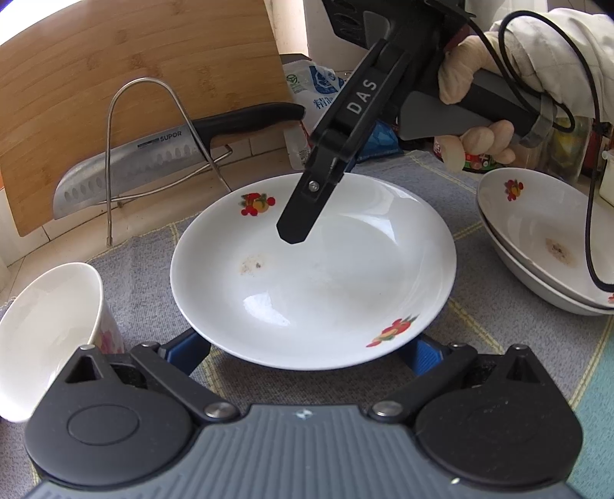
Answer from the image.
Say the depth of the spot at (521, 97). [cm] Leave out the unit. -> 12.4
Say the depth of the spot at (271, 81). [cm] Leave out the unit. -> 28.5
Say the depth of the spot at (169, 52). [cm] Leave out the unit. -> 22.1
Say the depth of the spot at (225, 255). [cm] Leave out the unit. -> 20.2
Say the depth of the spot at (176, 438). [cm] Leave out the unit. -> 4.8
